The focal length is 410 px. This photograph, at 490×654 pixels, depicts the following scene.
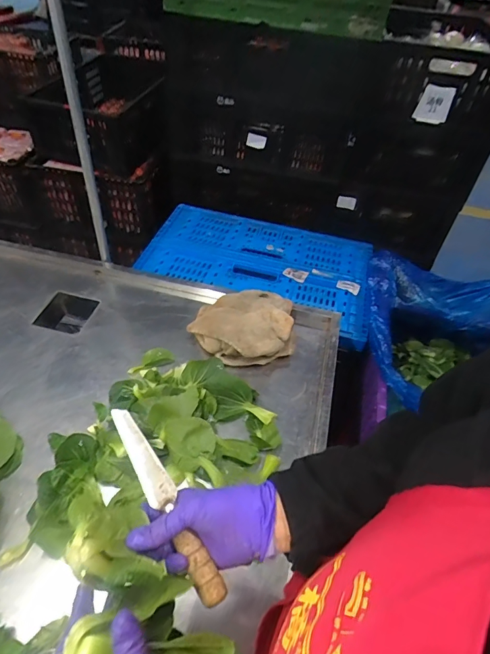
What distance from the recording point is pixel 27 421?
26.09 inches

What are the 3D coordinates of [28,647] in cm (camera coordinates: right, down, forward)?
(-24.0, 35.5, 45.2)

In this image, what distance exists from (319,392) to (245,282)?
0.393 meters

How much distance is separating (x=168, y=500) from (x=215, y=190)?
1234 millimetres

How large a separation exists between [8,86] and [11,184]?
1.234 ft

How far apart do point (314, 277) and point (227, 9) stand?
68.7cm

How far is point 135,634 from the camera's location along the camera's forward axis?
30.2 cm

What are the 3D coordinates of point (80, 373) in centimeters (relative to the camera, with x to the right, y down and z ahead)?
(-29.4, 8.3, 72.9)

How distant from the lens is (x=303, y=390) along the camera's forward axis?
0.737 meters

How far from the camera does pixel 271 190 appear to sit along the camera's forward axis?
1402mm

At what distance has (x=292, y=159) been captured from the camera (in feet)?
4.291

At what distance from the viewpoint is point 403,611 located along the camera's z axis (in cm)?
21.4

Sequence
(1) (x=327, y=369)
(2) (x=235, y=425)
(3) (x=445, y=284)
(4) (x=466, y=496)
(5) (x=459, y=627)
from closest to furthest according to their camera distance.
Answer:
(5) (x=459, y=627) → (4) (x=466, y=496) → (2) (x=235, y=425) → (1) (x=327, y=369) → (3) (x=445, y=284)

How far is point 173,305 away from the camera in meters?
0.853

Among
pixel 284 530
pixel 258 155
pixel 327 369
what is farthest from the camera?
pixel 258 155

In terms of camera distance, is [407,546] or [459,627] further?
[407,546]

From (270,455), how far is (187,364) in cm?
22.0

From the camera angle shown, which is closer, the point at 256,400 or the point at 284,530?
the point at 284,530

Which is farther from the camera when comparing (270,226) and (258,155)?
(258,155)

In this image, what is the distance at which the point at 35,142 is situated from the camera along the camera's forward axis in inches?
59.80

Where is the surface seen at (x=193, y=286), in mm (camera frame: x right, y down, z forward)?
(-111, -86, 872)

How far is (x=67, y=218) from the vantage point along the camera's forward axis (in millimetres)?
1637

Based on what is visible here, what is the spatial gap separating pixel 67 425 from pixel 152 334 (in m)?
0.232
